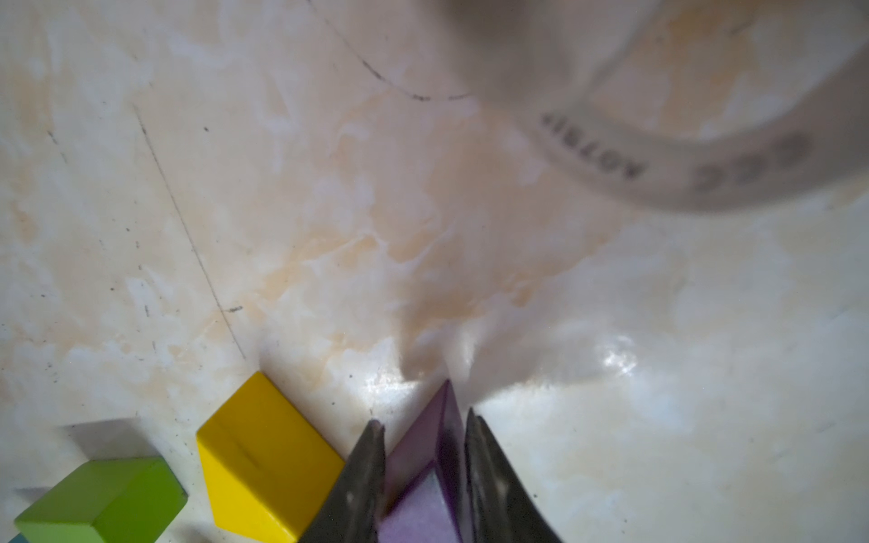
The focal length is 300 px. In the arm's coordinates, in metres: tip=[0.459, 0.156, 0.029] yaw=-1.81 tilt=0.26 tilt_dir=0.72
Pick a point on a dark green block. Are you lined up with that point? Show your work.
Dark green block: pixel (119, 500)
Going straight down, the gripper lands at: (426, 436)
Offset right in the picture ≈ -0.138 m
Offset up in the picture ≈ -0.059 m
Picture right, in the arm's axes = (cos(yaw), sin(yaw)) = (cos(-1.81), sin(-1.81)) = (-0.237, -0.972)
Picture up, in the arm's axes = (-sin(yaw), cos(yaw)) = (0.972, -0.237)
Move = offset right × picture right + offset up × picture up = -0.138 × (-0.237, -0.972) + (-0.059) × (0.972, -0.237) = (-0.025, 0.148) m
Goal = tip + move = (0.459, 0.156) + (-0.025, 0.148) = (0.434, 0.304) m
Length of the move = √((-0.025)² + 0.148²) = 0.150 m
Lined up (within 0.02 m)? 0.150 ≥ 0.02, so no
